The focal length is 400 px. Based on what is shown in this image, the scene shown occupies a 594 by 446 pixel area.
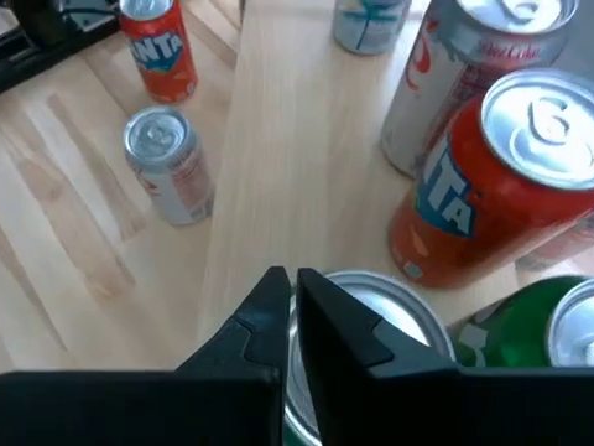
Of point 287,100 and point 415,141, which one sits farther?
point 287,100

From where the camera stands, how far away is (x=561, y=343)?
0.409ft

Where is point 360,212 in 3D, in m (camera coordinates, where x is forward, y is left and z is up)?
(0.275, -0.042, 0.007)

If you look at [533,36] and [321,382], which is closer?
[321,382]

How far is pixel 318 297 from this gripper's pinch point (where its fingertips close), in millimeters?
24

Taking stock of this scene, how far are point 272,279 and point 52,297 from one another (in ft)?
1.234

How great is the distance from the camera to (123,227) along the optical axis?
41.5 centimetres

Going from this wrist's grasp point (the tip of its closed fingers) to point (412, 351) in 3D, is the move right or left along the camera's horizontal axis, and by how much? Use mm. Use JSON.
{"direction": "right", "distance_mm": 18}

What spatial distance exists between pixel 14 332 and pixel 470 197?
41.3 centimetres

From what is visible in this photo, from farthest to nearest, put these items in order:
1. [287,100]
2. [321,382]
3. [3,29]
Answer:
[3,29] > [287,100] > [321,382]

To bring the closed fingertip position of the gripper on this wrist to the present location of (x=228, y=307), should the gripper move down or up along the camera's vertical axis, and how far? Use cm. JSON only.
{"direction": "down", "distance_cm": 3.4}

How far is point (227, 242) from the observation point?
0.261 m

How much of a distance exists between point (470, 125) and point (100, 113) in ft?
1.474

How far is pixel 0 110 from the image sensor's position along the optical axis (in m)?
0.470

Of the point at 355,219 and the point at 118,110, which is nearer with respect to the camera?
the point at 355,219

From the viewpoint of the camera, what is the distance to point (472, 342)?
0.164 metres

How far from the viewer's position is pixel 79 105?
0.477 meters

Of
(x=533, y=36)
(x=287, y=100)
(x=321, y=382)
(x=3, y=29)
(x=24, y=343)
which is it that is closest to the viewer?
(x=321, y=382)

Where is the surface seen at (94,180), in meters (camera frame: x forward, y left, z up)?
(0.437, 0.230, 0.048)

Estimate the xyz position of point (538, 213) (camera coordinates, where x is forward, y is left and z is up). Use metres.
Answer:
(0.155, -0.088, 0.003)

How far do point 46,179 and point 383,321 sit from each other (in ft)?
1.553

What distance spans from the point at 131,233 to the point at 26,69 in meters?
0.279

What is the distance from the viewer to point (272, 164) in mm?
287

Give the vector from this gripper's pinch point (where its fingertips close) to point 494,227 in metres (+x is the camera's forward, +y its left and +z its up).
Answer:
(0.060, -0.079, 0.016)

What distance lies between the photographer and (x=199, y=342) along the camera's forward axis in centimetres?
23.4

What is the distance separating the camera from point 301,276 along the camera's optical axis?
102 millimetres

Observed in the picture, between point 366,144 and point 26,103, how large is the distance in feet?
1.446
